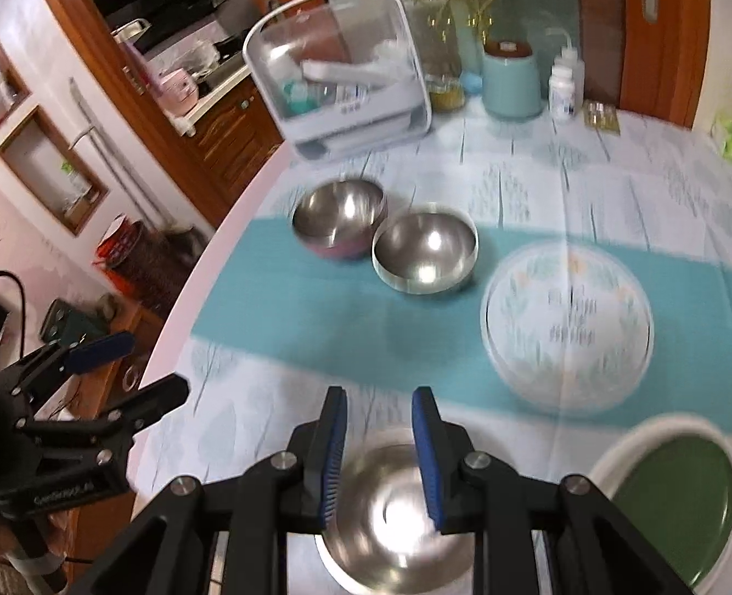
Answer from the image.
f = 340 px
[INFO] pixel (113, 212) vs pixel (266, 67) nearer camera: pixel (266, 67)
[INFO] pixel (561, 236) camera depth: 14 in
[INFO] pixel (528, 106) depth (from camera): 19 in
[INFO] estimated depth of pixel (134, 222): 47 in
